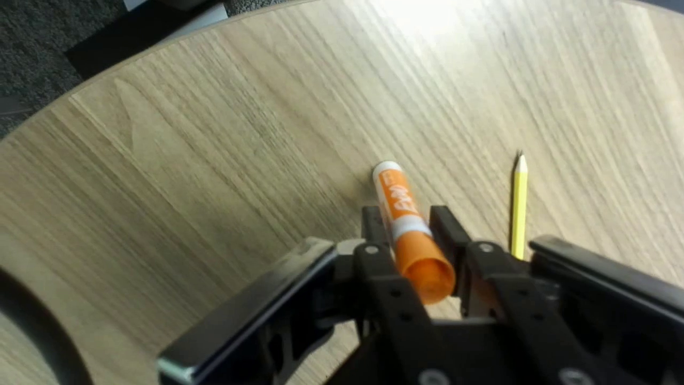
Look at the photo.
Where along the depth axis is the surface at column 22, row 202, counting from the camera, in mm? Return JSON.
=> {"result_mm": 233}
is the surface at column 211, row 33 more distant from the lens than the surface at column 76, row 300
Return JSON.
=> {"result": false}
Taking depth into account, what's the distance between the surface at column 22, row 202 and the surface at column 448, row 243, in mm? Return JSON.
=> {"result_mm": 246}
